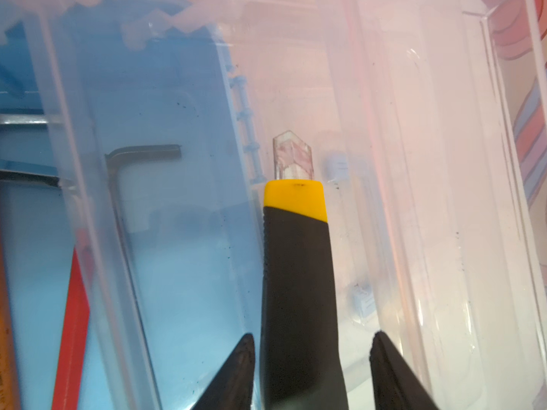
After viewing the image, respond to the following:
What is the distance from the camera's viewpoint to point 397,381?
0.065 meters

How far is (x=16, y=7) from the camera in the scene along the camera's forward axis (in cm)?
10.4

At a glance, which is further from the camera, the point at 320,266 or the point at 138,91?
the point at 138,91

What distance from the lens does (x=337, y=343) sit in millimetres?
114

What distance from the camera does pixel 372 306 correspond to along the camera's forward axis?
0.223m

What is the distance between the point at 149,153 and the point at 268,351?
0.135m

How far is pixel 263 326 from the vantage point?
10.9 cm

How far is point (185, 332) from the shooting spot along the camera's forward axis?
17.7 cm

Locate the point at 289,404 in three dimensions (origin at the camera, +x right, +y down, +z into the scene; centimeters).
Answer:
(0.7, 7.5, 10.3)

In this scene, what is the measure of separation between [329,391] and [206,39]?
157 millimetres

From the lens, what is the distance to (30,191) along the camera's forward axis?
0.160 meters

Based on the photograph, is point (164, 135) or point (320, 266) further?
point (164, 135)

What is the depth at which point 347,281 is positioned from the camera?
0.217 meters

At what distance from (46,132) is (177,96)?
7.2 cm

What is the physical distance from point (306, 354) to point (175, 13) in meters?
0.141

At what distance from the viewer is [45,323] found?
0.519ft

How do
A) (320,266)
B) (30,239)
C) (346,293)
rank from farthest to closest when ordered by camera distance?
(346,293), (30,239), (320,266)

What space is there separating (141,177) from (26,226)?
0.192 ft

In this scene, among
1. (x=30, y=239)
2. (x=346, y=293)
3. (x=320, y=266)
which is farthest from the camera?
(x=346, y=293)

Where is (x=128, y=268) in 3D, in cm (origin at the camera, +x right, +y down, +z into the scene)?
(-8.6, 3.6, 17.0)

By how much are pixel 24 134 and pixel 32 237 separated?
0.173 ft

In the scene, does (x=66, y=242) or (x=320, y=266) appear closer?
(x=320, y=266)

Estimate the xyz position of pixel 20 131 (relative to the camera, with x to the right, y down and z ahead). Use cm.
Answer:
(-13.4, -3.7, 16.1)
